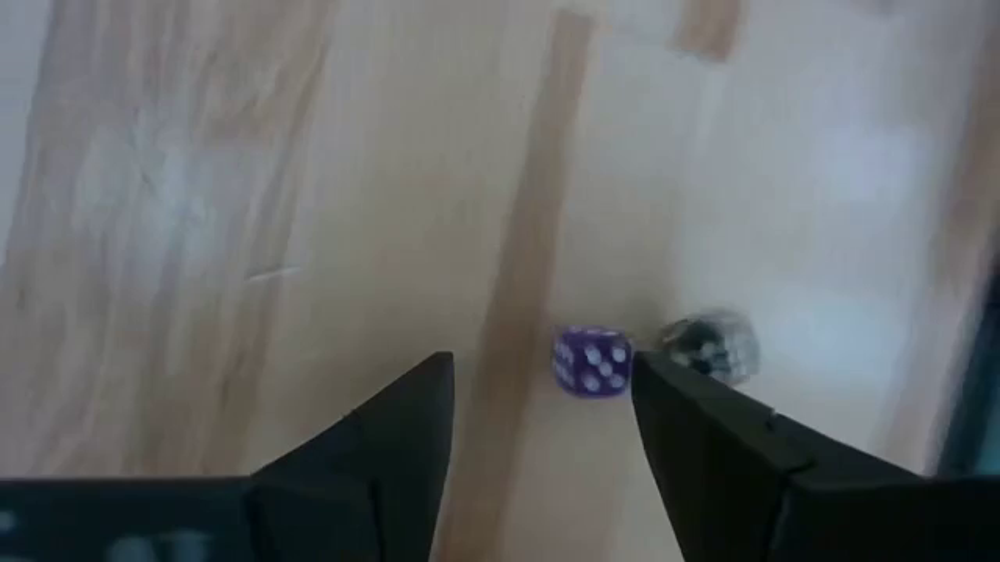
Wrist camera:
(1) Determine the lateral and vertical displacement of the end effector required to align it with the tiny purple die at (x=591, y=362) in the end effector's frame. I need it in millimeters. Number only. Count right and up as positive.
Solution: [9, 3]
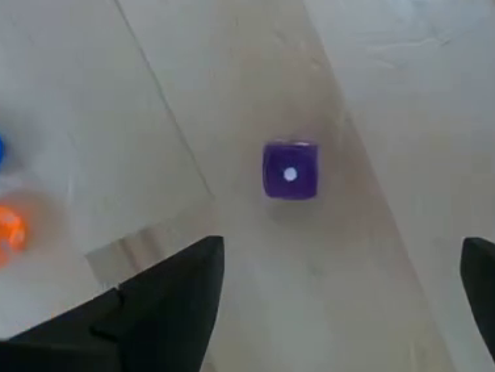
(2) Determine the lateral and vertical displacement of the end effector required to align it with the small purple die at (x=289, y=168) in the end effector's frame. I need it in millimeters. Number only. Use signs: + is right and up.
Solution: [-14, 22]
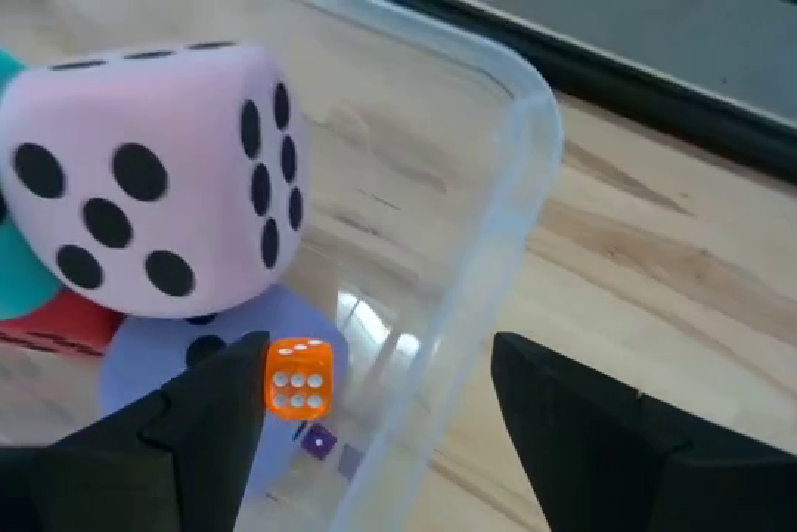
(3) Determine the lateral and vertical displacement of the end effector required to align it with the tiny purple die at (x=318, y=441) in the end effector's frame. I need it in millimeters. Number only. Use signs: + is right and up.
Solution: [-21, -116]
